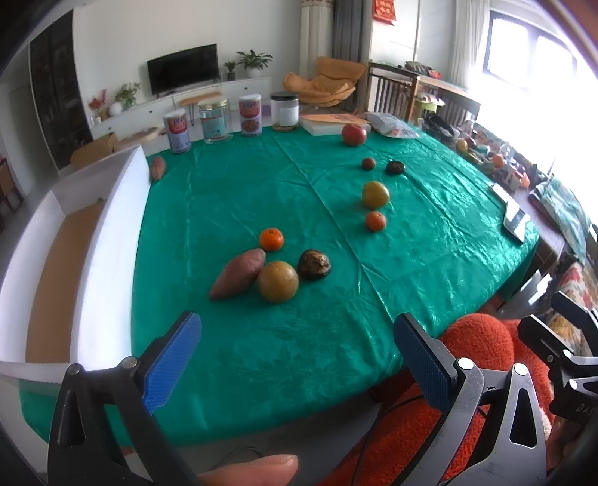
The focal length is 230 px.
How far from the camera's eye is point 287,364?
0.738 ft

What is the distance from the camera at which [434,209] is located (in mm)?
403

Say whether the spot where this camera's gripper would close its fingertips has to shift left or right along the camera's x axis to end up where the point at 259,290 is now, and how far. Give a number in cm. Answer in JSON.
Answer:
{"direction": "left", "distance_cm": 4.3}

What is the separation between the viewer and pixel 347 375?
0.216m

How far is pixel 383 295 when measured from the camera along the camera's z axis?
0.920 feet

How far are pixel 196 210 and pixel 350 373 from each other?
1.162 feet

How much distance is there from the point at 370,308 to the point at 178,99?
9.556 feet

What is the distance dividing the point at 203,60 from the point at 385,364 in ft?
10.282

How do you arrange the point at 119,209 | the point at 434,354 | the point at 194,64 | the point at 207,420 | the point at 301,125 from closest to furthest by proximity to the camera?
1. the point at 434,354
2. the point at 207,420
3. the point at 119,209
4. the point at 301,125
5. the point at 194,64

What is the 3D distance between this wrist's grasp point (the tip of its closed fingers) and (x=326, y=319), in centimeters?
14.4

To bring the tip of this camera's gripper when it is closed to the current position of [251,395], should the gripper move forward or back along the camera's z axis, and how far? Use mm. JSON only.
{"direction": "forward", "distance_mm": 70}

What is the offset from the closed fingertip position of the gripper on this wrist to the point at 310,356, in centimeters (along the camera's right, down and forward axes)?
(1.5, 8.3, 10.0)

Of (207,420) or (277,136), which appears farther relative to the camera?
(277,136)

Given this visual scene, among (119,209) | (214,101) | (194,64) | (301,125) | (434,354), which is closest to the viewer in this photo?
(434,354)

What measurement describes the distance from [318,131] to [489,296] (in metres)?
0.594

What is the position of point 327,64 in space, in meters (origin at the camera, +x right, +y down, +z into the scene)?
(0.339, -2.023, 1.933)

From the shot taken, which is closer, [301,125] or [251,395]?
[251,395]

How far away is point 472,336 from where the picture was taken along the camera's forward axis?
198 millimetres

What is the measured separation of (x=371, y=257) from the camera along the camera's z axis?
323 mm

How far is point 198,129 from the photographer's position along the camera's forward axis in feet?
6.607

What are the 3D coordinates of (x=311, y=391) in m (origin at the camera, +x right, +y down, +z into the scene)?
(0.016, 0.148, 0.205)

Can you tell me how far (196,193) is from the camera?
1.380ft

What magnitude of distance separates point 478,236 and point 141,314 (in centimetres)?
59.7

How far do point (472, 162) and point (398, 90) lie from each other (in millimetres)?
1559

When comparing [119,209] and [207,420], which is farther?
[119,209]

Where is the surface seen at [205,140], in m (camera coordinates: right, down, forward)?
(-0.265, -0.314, 0.586)

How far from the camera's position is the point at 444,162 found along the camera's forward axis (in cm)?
57.0
